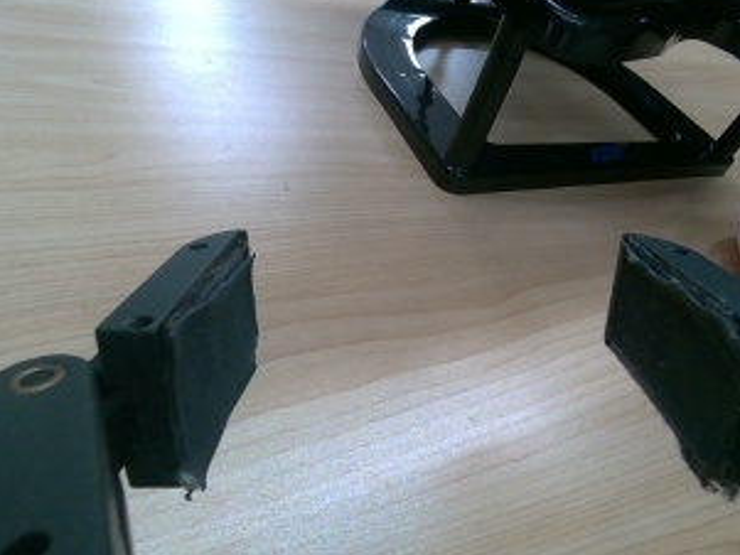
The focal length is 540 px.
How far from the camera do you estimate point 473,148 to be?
280 mm

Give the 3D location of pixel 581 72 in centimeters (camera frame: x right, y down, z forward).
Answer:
(18.2, -17.7, 44.9)

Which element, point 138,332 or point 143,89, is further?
point 143,89

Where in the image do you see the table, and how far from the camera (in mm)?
(126,133), 261 mm

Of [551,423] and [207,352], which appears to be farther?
[551,423]

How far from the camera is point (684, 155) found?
0.374m

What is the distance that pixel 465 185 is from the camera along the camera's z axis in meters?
0.288

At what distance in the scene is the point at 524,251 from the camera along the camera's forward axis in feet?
0.893

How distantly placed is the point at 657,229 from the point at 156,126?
0.291 m

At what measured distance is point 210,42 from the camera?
334 mm

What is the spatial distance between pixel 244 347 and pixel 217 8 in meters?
0.337

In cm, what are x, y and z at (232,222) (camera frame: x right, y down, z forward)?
(-6.0, -2.4, 23.8)

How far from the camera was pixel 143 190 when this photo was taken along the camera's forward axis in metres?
0.238

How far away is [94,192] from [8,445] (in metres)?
0.194

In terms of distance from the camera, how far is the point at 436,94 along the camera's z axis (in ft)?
1.096

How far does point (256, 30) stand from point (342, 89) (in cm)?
7.8

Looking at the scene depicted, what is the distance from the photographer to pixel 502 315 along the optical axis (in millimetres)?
238

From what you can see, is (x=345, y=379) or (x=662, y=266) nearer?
(x=662, y=266)
